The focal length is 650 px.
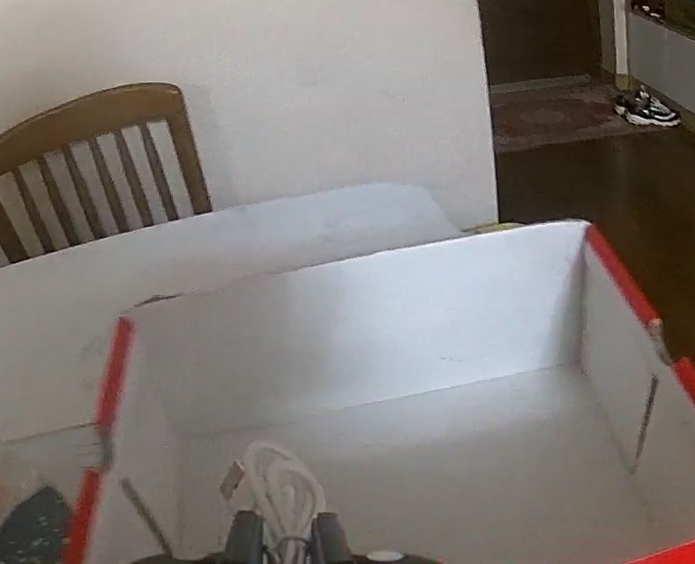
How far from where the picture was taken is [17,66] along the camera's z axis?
3.745ft

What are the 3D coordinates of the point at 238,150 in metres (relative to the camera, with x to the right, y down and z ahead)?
(-0.220, -0.275, 1.328)

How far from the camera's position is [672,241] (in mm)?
1843

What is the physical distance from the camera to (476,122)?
54.31 inches

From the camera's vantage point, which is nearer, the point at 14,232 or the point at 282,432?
the point at 282,432

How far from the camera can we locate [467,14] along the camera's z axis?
1.24 meters

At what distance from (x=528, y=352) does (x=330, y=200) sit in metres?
0.32

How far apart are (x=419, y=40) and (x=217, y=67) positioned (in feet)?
1.32

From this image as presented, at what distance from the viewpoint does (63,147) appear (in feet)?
3.92

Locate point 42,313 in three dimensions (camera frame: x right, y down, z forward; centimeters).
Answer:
(-29.6, 2.5, 59.4)

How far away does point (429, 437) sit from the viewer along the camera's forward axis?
15.43 inches

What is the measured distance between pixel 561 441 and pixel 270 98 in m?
1.06

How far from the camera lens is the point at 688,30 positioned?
88.08 inches

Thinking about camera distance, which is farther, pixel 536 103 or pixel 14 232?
pixel 536 103

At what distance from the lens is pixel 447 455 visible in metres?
0.38

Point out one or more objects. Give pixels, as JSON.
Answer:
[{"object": "coiled white USB cable", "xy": [275, 493]}]

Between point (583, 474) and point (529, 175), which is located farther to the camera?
point (529, 175)

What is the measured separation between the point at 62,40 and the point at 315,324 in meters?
1.05
